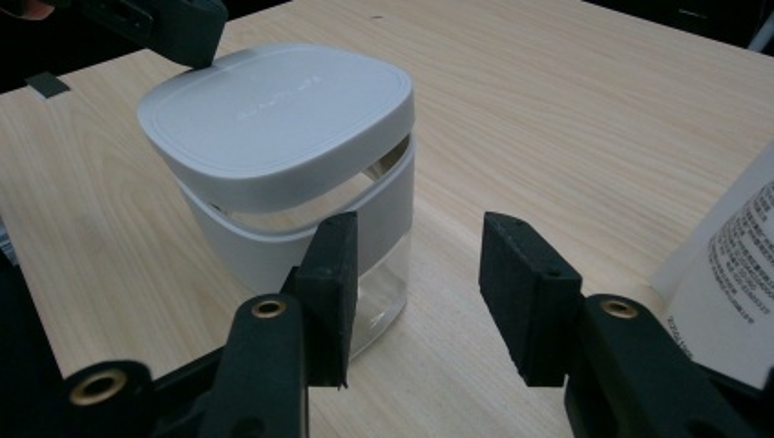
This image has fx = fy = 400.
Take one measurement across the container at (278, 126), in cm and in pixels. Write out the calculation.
True size: about 13.6 cm
Opposite edges: (245, 50), (398, 313)
Apparent size = sqrt((398 - 245)^2 + (313 - 50)^2) = 304 px
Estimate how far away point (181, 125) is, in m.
0.123
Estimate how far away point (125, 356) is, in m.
0.191
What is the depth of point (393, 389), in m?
0.181
